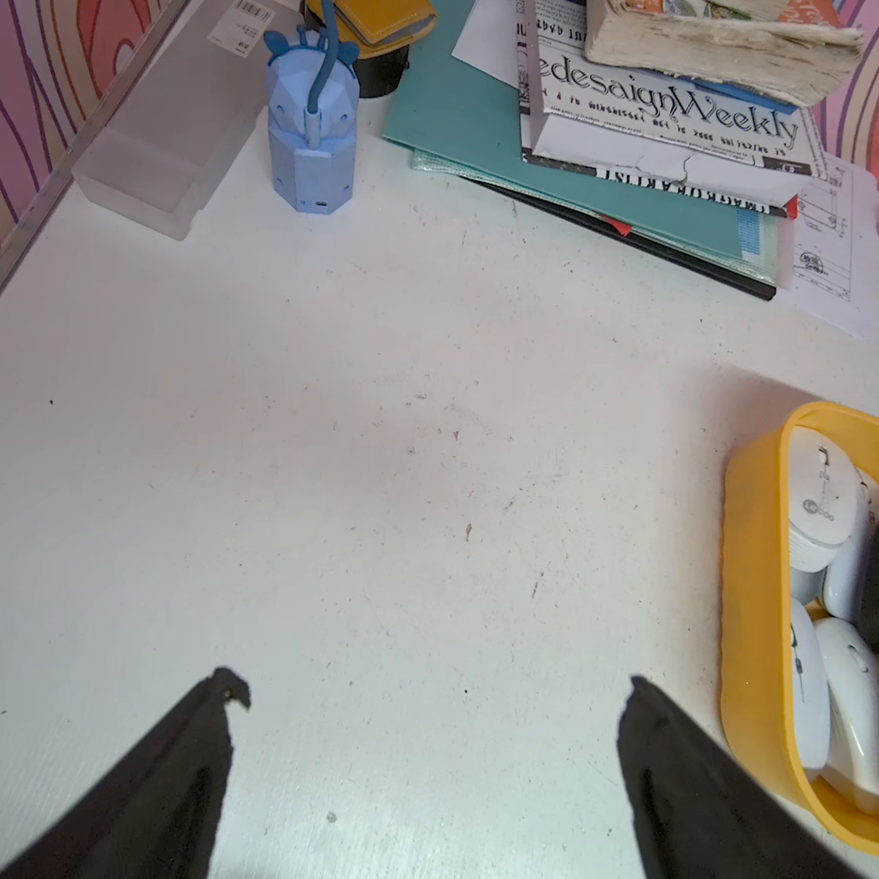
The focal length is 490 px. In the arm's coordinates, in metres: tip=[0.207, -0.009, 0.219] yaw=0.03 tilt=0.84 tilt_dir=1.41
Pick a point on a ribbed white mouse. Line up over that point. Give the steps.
Ribbed white mouse: at (810, 679)
Where the gripper would land: (346, 653)
Error right in the picture: about 0.291 m
Error up in the picture: about -0.017 m
Picture right, in the arm's axes = (cos(yaw), sin(yaw)) = (cos(0.03), sin(0.03)) = (1.000, 0.030)
Picture up, in the arm's axes = (-sin(yaw), cos(yaw)) = (-0.030, 1.000)
Move = error right * picture right + error up * picture up = 0.291 * (1.000, 0.030) + (-0.017) * (-0.030, 1.000) = (0.292, -0.008) m
Target = tip + move = (0.207, -0.009) + (0.292, -0.008) = (0.499, -0.017) m
Length of the move = sqrt(0.292^2 + (-0.008)^2) = 0.292 m
Already lined up (within 0.02 m)? 0.292 >= 0.02, so no
